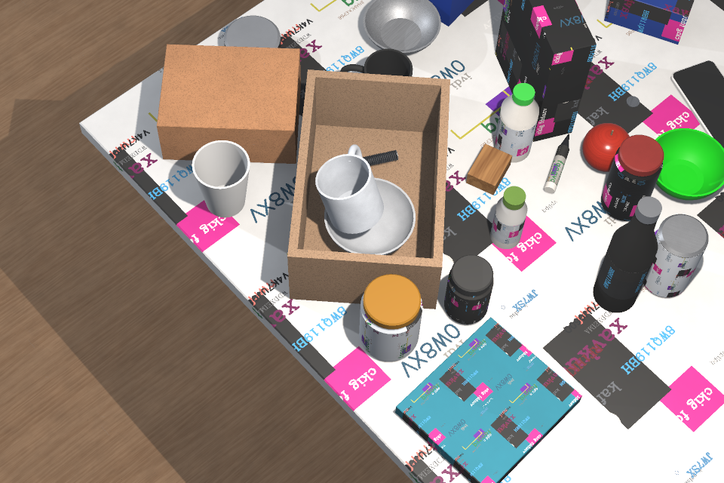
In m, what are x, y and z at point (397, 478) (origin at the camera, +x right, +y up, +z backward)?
(0.068, -0.457, -2.573)

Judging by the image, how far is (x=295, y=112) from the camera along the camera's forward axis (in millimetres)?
1869

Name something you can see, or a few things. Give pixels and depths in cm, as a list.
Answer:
- jar [632,176]: 179.5 cm
- box [230,101]: 187.6 cm

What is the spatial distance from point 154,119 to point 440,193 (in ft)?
1.532

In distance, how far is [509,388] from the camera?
173.9 cm

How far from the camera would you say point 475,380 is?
5.719 feet

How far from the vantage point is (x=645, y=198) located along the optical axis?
1641 millimetres

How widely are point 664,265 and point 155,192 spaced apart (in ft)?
2.350

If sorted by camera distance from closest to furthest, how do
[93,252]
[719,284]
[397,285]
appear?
1. [397,285]
2. [719,284]
3. [93,252]

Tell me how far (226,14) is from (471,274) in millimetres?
1573

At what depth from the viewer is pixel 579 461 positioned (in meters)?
1.715

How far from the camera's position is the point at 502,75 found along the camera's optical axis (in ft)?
6.618

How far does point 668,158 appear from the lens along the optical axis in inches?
76.34

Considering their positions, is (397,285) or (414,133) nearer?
(397,285)

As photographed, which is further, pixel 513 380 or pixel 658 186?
pixel 658 186

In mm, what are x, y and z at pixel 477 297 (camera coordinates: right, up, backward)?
(150, -73, -1739)

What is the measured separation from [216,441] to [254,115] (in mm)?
938

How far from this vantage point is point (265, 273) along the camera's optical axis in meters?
1.840
